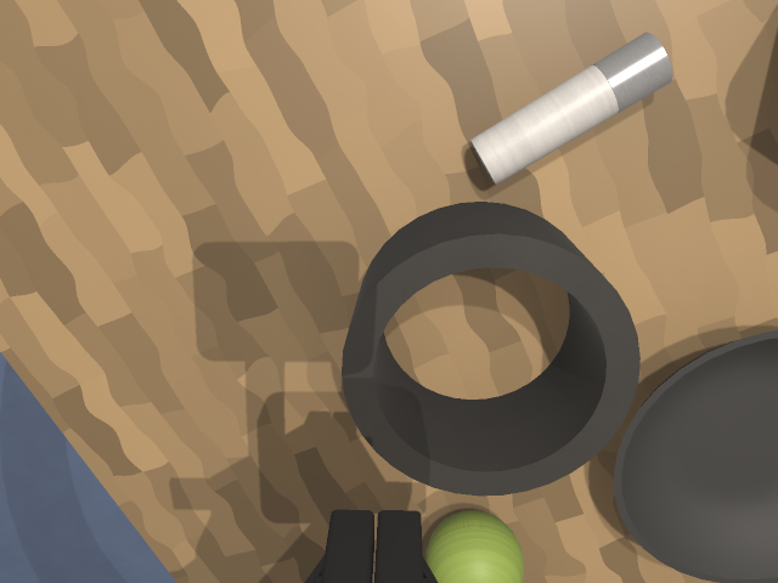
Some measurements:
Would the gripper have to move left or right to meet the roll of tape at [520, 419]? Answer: Looks like right.
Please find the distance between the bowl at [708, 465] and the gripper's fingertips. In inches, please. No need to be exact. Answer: About 7in from the bowl at [708, 465].
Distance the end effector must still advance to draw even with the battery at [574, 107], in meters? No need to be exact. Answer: I'd say 0.10m.
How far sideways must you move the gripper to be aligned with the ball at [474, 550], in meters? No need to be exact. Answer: From here, 0.04m to the right.
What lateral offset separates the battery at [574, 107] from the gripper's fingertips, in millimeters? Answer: Approximately 61mm to the right.
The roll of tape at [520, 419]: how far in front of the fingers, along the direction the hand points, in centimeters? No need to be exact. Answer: 9cm along the approach axis.
